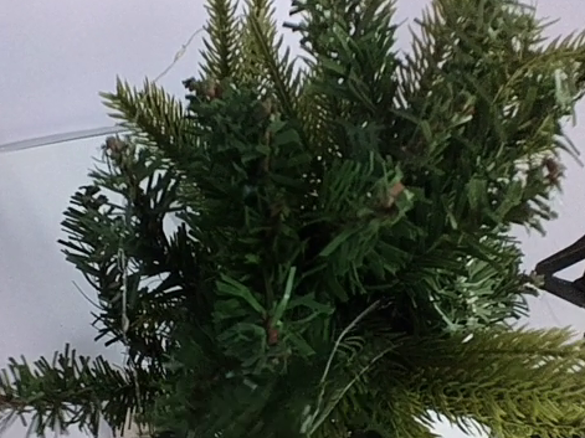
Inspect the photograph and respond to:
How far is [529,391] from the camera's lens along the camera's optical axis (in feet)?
0.36

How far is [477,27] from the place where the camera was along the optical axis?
0.11 m

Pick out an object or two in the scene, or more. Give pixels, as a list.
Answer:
- tree (322, 253)

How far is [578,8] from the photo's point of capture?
1.748 feet

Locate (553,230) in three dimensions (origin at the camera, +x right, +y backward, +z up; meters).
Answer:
(0.473, -0.668, -0.016)

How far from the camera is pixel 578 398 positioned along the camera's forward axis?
0.320 ft

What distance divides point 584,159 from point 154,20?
0.70 m

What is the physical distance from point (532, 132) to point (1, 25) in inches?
17.21

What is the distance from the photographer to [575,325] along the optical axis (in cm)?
67.8

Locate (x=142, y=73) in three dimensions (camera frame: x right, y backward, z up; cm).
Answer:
(-20.1, -52.3, 19.8)

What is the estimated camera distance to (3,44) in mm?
330

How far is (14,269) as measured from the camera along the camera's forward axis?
340 mm

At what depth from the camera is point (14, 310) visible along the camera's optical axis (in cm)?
31.9

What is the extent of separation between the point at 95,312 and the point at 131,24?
12.94 inches

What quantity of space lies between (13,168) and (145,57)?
22.0 cm

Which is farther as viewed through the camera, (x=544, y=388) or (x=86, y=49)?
(x=86, y=49)

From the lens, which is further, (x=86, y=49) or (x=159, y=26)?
(x=159, y=26)

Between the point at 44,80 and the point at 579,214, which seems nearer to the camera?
the point at 44,80
